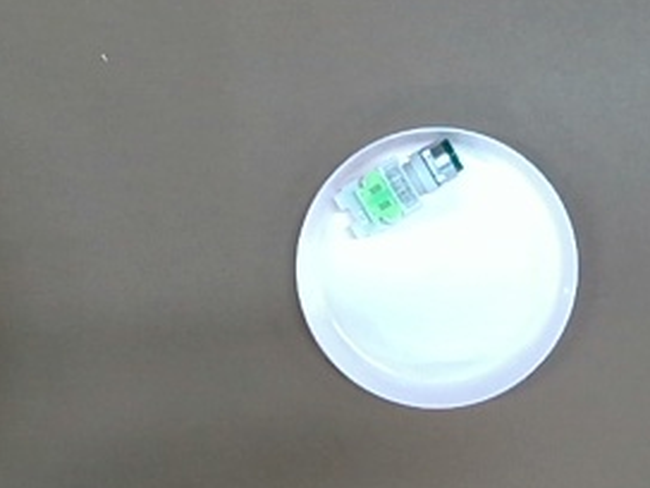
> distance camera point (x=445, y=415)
approx. 622 mm
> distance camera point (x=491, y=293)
approx. 609 mm
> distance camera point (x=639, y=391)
approx. 604 mm
